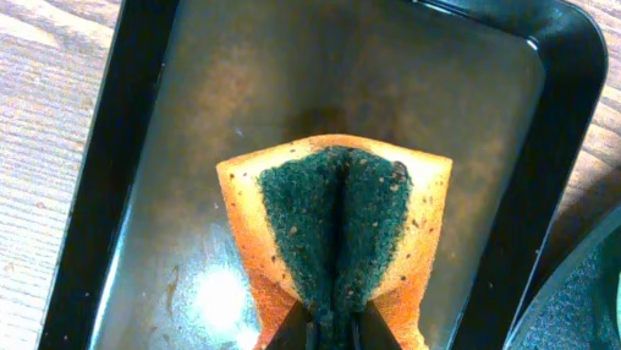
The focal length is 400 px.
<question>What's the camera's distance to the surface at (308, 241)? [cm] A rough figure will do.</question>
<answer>approximately 8 centimetres</answer>
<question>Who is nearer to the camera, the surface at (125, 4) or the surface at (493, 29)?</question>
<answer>the surface at (125, 4)</answer>
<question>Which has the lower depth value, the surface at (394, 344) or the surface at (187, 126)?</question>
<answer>the surface at (394, 344)</answer>
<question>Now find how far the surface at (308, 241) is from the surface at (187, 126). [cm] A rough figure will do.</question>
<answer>approximately 13 centimetres</answer>
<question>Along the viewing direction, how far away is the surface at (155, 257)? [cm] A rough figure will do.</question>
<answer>approximately 20 centimetres</answer>
